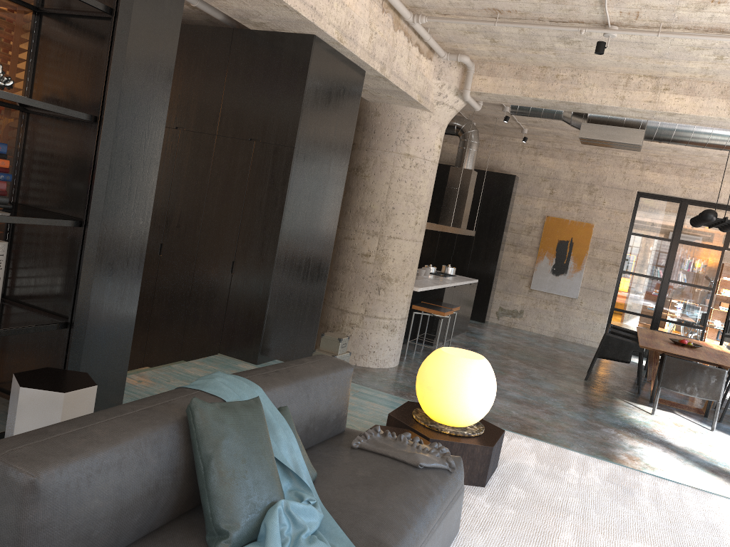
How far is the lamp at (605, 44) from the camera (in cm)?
520.5
